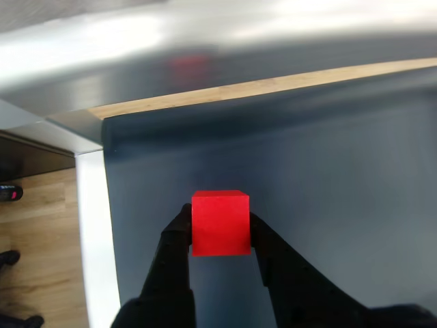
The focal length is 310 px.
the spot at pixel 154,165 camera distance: 21.9 cm
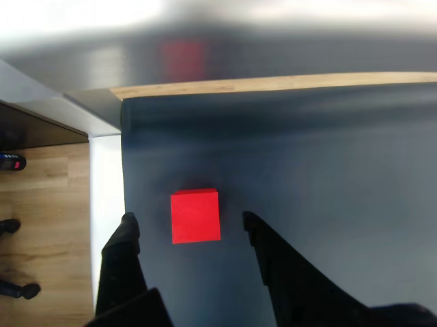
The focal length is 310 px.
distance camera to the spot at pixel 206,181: 20.8 cm
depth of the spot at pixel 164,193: 20.5 cm
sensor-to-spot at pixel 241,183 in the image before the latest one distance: 21.6 cm
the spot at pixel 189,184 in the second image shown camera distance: 20.7 cm
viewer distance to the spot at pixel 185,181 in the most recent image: 20.7 cm
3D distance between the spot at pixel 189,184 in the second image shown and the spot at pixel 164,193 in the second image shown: 1.8 cm
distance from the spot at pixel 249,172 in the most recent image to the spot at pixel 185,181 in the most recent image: 4.4 cm
